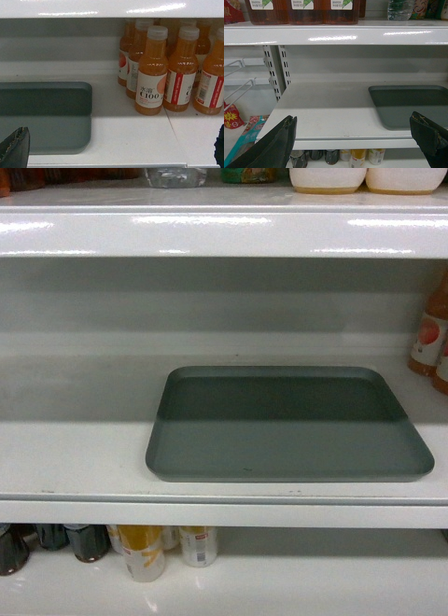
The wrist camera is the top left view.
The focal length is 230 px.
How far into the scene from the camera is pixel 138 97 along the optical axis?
0.52 metres

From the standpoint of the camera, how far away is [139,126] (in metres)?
0.50

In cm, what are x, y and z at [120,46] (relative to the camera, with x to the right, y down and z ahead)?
(2.0, -9.8, 59.7)

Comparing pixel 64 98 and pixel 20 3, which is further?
pixel 64 98

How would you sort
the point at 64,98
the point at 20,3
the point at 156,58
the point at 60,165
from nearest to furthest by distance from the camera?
the point at 20,3 → the point at 60,165 → the point at 156,58 → the point at 64,98

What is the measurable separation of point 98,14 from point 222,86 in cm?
35.8

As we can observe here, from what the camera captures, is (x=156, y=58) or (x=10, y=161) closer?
(x=10, y=161)

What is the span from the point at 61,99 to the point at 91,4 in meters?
0.35

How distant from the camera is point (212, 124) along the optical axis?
51.7cm

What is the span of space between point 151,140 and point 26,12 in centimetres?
33.4

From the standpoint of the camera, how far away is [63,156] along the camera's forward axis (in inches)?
16.41

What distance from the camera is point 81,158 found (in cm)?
41.5

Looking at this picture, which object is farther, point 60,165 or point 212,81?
point 212,81

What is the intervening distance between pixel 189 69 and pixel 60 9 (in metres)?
0.33

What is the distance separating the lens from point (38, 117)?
1.665 feet

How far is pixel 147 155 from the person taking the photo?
429mm

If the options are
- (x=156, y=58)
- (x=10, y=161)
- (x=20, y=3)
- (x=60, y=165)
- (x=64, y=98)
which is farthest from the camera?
(x=64, y=98)

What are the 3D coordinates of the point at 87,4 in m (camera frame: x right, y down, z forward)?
(-0.028, -0.090, 0.259)

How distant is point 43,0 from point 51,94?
0.37 m

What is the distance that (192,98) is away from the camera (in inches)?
22.68

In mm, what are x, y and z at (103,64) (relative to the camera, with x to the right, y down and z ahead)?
(-24, -57, 670)

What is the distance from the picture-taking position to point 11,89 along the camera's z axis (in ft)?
1.99
